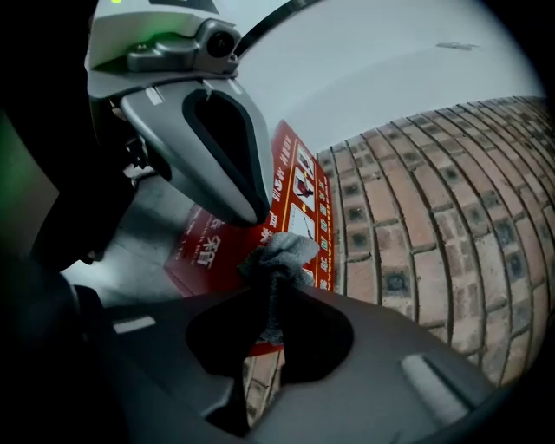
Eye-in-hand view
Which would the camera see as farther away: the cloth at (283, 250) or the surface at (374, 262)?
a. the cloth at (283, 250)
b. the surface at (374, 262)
b
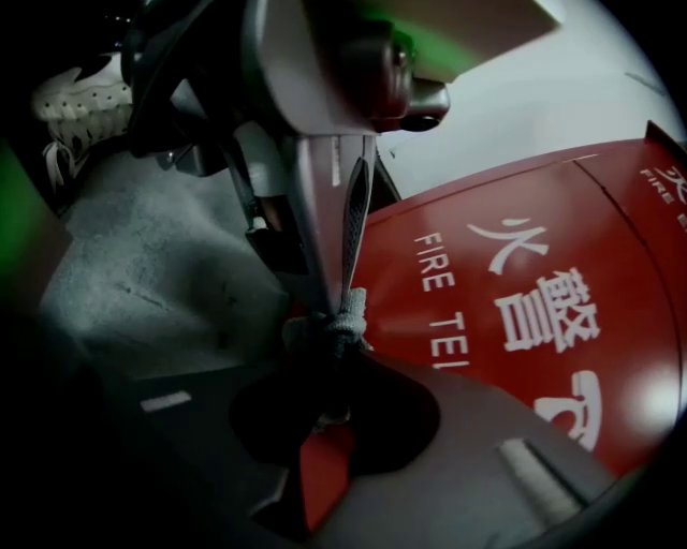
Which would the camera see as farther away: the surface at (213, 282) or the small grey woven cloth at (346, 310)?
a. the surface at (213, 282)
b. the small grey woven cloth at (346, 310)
a
